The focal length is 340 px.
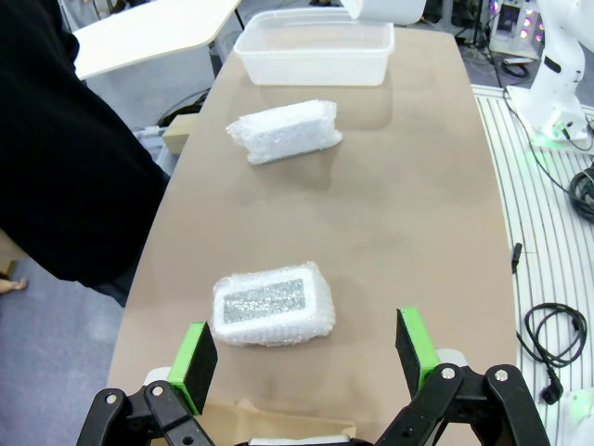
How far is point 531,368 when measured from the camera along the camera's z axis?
466 millimetres

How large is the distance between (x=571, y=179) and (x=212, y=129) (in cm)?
86.1

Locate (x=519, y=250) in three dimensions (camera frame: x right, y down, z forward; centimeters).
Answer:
(42.8, 4.3, 56.3)

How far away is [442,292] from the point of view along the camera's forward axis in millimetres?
442

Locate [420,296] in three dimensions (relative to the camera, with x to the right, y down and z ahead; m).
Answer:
(0.168, 0.095, 0.444)

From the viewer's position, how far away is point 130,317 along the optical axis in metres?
0.483

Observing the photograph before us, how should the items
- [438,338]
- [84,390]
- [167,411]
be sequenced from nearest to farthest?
[167,411], [438,338], [84,390]

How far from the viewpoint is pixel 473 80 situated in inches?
74.22

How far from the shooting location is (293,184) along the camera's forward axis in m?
0.563

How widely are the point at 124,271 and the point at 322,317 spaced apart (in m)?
0.499

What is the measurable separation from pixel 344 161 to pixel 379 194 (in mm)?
90

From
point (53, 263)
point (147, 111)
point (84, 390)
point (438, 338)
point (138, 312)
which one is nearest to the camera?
point (438, 338)

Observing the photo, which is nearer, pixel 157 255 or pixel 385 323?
pixel 385 323

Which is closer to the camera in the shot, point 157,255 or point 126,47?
point 157,255

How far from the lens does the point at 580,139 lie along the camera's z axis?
0.665 m

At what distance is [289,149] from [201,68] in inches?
83.82

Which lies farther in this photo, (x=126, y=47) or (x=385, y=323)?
(x=126, y=47)

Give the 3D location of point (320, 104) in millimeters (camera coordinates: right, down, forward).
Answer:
(34, -208, 540)

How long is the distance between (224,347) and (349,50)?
0.554 m

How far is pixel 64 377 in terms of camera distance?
137.1cm

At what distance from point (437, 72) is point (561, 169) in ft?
1.306

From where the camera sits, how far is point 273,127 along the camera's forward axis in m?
0.528

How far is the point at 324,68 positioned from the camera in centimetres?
62.8
